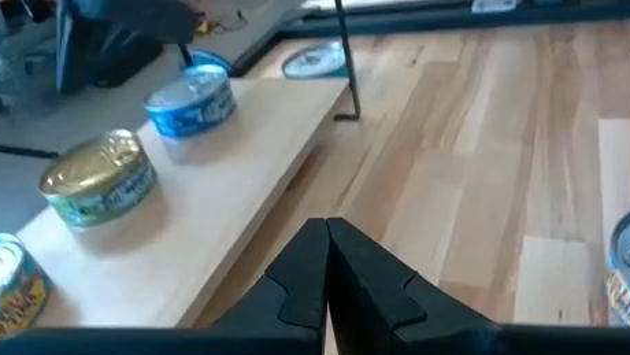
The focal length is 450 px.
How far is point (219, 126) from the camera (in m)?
0.418
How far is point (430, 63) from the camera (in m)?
0.514
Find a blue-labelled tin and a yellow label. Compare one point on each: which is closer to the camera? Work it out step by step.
Blue-labelled tin: at (193, 104), depth ≈ 39.8 cm
Yellow label: at (19, 303), depth ≈ 26.4 cm
Depths: 26.4 < 39.8
Closer: yellow label
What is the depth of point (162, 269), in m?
0.284
